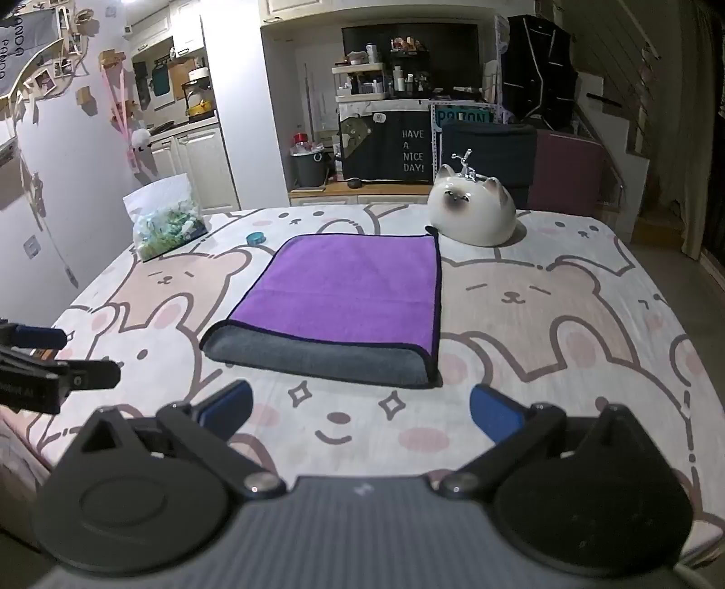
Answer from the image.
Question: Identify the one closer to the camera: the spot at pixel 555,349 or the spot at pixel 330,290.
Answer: The spot at pixel 555,349.

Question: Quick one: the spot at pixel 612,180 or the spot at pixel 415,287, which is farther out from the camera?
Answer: The spot at pixel 612,180.

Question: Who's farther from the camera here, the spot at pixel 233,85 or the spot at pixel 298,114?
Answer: The spot at pixel 298,114.

